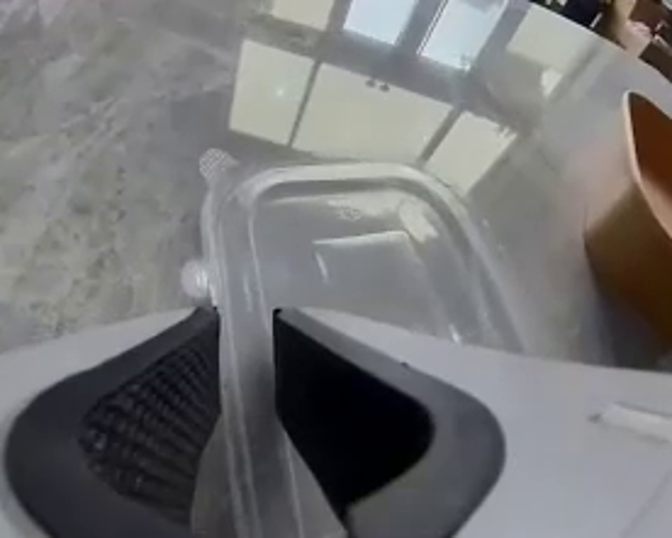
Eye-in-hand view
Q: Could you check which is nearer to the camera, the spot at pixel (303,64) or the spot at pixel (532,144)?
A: the spot at pixel (303,64)
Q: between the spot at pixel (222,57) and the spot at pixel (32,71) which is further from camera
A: the spot at pixel (222,57)
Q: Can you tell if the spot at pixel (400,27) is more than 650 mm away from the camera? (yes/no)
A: no
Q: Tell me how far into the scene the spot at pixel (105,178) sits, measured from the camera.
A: around 129 mm
